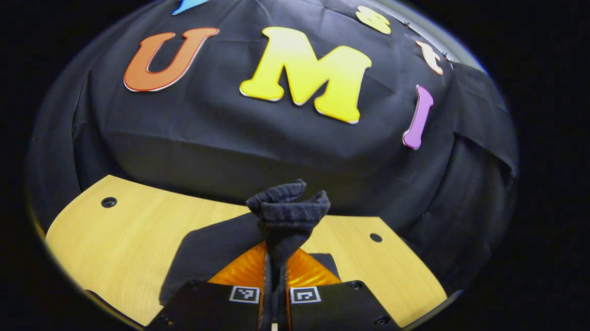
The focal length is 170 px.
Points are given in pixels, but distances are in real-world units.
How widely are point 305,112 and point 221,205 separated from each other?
1.229ft

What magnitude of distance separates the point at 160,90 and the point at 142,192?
34.5 cm

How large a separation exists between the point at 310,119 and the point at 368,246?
1.544ft

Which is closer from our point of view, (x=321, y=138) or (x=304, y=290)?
(x=304, y=290)

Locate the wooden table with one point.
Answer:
[120, 235]

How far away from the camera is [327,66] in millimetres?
387

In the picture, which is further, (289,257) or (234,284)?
(289,257)

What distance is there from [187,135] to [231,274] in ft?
1.341

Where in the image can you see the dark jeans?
(208, 248)

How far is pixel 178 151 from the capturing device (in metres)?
0.364

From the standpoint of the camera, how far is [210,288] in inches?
2.03

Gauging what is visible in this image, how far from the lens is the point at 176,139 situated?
0.352 m

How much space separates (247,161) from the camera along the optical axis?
425mm

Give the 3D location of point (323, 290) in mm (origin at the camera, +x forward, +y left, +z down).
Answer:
(58, -16, 70)

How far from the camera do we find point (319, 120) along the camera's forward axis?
43.0 centimetres

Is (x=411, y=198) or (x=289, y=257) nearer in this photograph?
(x=289, y=257)

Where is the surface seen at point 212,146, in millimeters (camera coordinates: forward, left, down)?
(388, 210, -58)

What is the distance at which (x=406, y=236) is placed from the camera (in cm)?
79.6

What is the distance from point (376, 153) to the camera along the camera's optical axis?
1.680 feet
